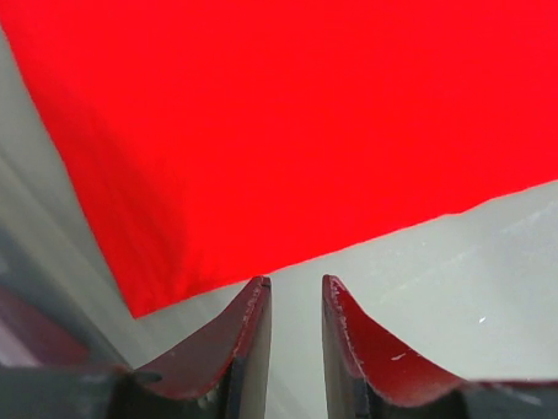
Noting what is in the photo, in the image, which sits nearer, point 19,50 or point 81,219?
point 19,50

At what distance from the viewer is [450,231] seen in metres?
0.254

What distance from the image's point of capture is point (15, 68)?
0.235 m

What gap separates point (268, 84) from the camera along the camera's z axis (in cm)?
23.5

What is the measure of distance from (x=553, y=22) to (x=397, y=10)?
7.5 cm

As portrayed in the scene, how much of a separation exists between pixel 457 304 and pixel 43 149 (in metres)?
0.235

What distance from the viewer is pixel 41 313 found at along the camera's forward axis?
0.266 m

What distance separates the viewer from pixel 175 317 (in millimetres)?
267

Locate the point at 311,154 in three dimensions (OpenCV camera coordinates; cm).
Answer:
(1.7, -2.8, 24.3)

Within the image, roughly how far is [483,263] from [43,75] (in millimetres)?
245

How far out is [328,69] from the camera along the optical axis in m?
0.233

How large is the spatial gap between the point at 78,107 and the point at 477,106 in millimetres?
197

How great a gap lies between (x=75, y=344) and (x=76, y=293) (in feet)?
0.099

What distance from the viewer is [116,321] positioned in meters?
0.268

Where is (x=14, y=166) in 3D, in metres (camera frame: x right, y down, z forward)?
(-0.135, -0.022, 0.247)

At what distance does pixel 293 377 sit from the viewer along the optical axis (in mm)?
277

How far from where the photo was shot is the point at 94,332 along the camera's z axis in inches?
10.57

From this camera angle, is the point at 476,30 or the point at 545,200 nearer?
the point at 476,30

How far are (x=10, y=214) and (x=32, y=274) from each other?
0.113ft

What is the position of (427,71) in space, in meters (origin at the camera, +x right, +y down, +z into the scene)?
(0.072, -0.067, 0.233)

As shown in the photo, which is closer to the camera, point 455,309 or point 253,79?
point 253,79
